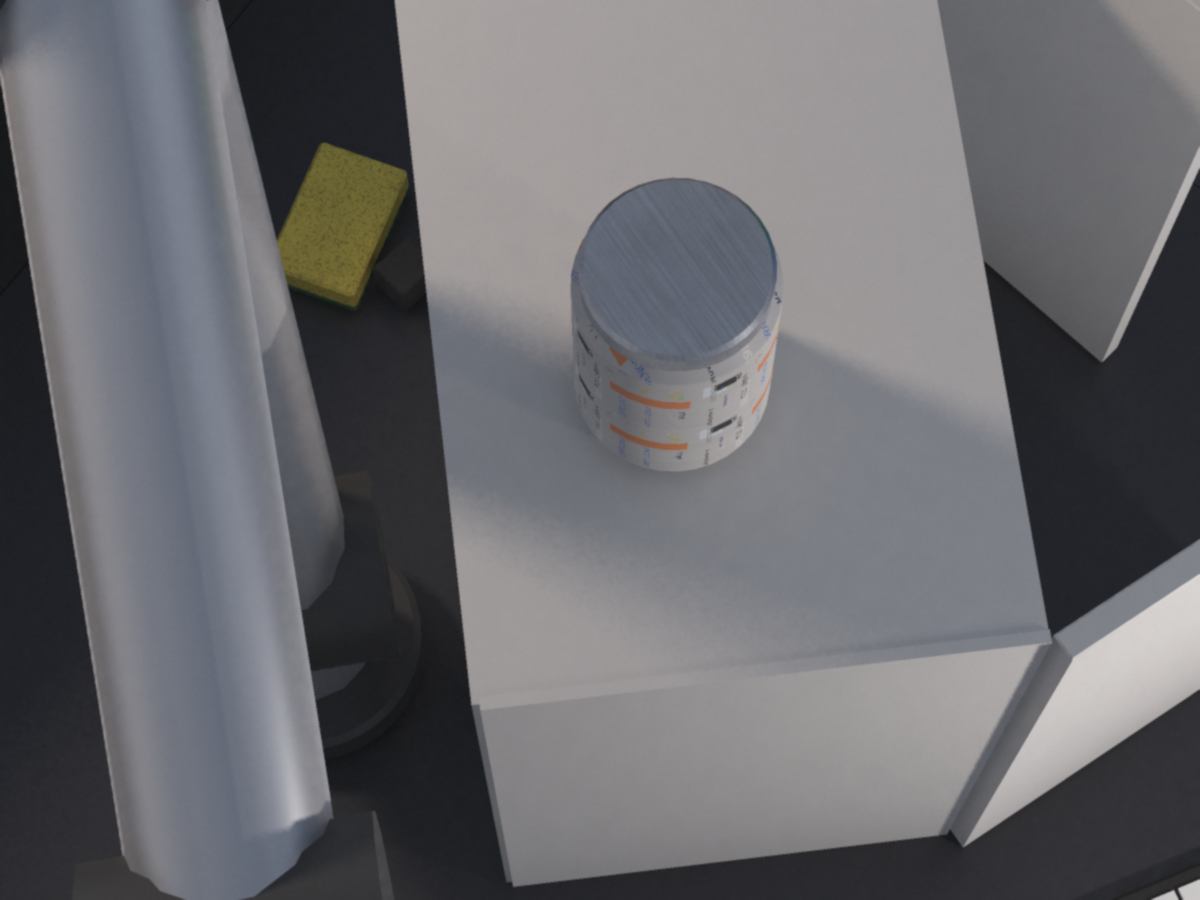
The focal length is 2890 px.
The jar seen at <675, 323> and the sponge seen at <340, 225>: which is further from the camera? the sponge
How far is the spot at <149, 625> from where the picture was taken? 105cm
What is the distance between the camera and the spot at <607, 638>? 127cm
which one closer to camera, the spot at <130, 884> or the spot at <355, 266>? the spot at <130, 884>
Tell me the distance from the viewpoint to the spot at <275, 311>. 131cm
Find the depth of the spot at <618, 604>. 128cm
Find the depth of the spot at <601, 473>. 130cm
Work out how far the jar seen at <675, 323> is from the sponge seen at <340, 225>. 63cm
